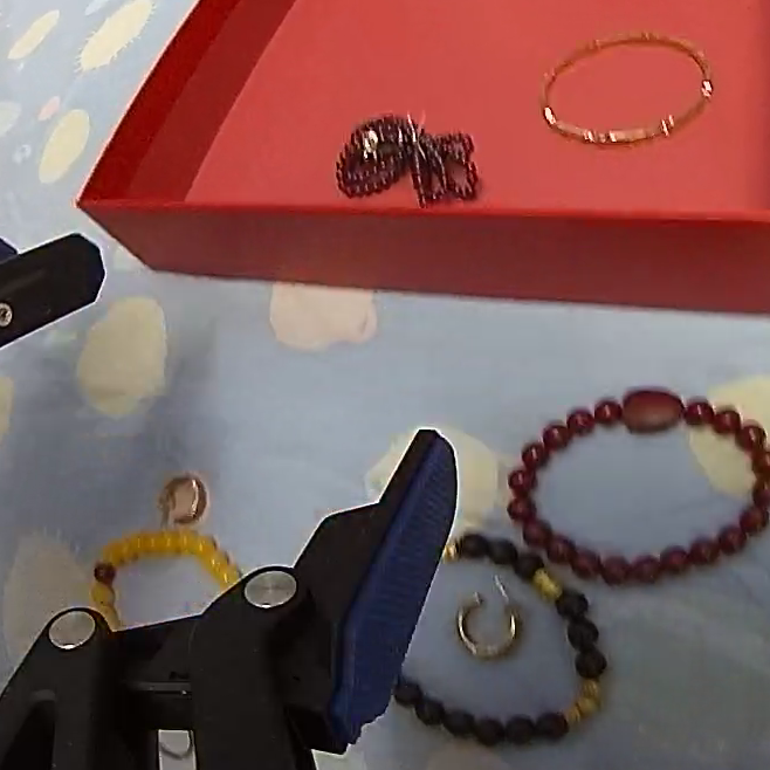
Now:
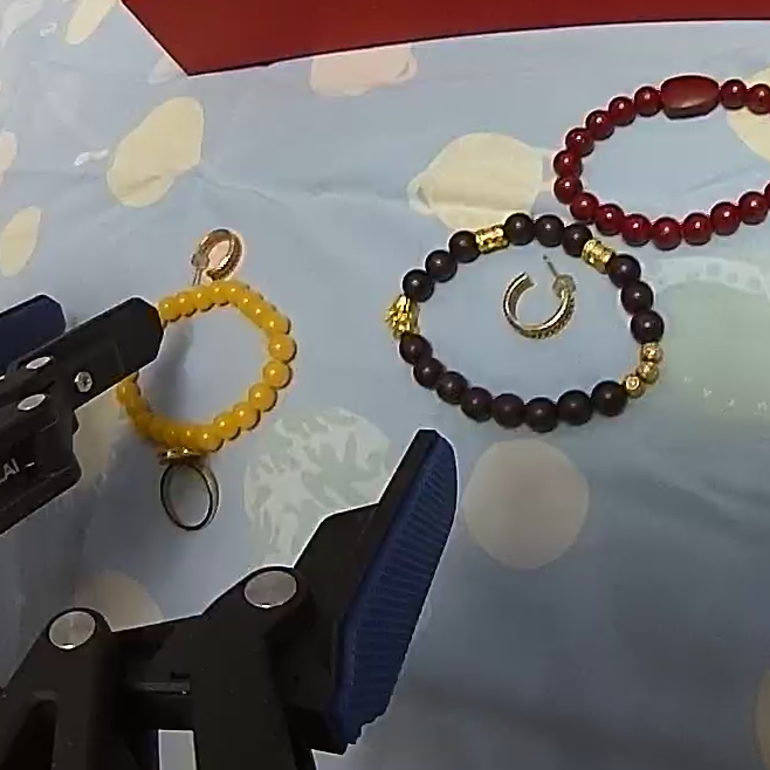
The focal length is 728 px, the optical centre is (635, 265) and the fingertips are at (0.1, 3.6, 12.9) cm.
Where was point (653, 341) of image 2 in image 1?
[595, 678]
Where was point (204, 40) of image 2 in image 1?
[164, 247]
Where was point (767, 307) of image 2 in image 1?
[707, 653]
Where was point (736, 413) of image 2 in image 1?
[668, 752]
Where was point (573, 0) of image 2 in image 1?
[543, 284]
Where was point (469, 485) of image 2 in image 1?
out of view
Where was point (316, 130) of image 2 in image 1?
[276, 384]
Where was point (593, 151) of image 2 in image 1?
[550, 463]
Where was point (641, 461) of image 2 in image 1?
out of view
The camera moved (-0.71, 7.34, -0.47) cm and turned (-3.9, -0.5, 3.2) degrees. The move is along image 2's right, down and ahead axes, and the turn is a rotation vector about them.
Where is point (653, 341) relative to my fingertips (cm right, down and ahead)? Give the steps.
Match in image 1: (595, 678)
Lens distortion: too large to triangulate
Estimated depth: about 16.9 cm
Right of the camera = (x - centre x) * depth / focal length = (653 - 635) * 16.9 / 728 = 0.4 cm
Down from the camera = (y - centre y) * depth / focal length = (341 - 265) * 16.9 / 728 = 1.8 cm
From the fingertips = (right, down, depth) - fingertips = (0.4, 1.8, 16.9) - (0.1, 3.6, 12.9) = (0.3, -1.8, 4.0) cm
If I closed now, would that point be between the fingertips? no
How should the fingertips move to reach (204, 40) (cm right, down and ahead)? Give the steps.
Match in image 1: (164, 247)
Lens distortion: too large to triangulate
Estimated depth: about 22.9 cm
Right of the camera: about -16.2 cm
Down from the camera: about -8.5 cm
From the fingertips = (right, down, depth) - fingertips = (-16.2, -8.5, 22.9) - (0.1, 3.6, 12.9) = (-16.3, -12.1, 10.0) cm
If I closed now, would that point be between the fingertips? no
